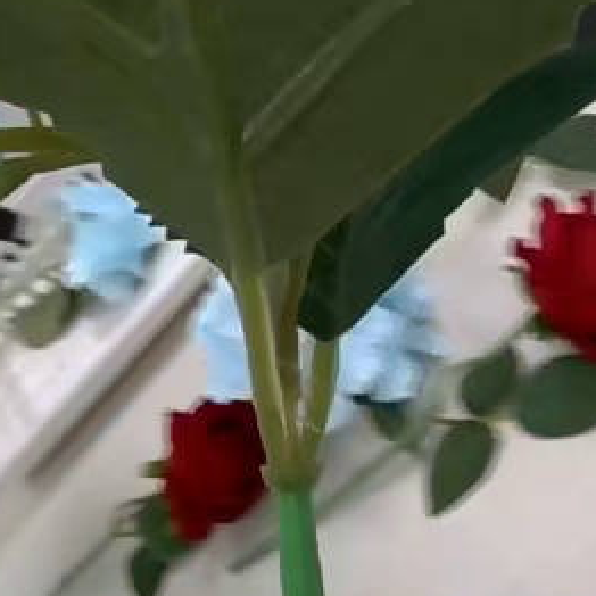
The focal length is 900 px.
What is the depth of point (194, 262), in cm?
77.4
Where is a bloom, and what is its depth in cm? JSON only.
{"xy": [588, 278], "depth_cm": 45.0}
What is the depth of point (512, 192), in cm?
62.3
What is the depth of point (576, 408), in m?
0.47
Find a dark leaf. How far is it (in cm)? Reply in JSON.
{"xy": [565, 394], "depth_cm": 47.8}
